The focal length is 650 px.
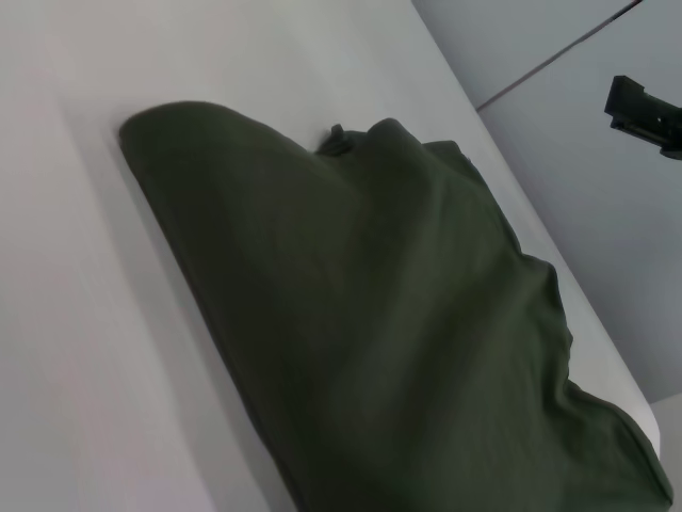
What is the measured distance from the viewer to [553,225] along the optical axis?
777 mm

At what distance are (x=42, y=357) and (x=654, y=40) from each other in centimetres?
71.7

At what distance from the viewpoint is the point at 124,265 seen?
0.207 m

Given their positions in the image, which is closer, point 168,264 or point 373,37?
point 168,264

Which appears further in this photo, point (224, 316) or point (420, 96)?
point (420, 96)

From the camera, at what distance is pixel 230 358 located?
224 millimetres

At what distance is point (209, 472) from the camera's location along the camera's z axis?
19.5 cm

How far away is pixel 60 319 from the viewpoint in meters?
0.180

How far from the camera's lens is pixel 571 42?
730 mm

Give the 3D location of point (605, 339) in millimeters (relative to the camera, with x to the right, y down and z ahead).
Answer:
(286, 83, 689)

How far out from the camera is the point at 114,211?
8.44 inches

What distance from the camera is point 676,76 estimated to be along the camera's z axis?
693 millimetres

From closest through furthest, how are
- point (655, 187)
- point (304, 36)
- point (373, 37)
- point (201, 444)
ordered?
point (201, 444) < point (304, 36) < point (373, 37) < point (655, 187)

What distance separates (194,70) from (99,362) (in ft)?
0.533

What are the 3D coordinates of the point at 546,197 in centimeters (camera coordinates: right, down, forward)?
(25.3, -7.5, 77.7)

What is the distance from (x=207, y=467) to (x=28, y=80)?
137 millimetres

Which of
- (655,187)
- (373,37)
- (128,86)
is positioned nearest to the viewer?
(128,86)

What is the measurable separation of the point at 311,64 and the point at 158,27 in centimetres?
13.9

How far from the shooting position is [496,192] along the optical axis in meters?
0.619

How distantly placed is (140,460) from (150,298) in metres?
0.053

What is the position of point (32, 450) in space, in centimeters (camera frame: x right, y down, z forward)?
(-7.2, 4.6, 15.8)

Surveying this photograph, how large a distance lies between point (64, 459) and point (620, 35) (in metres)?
0.724

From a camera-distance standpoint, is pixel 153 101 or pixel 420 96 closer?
pixel 153 101
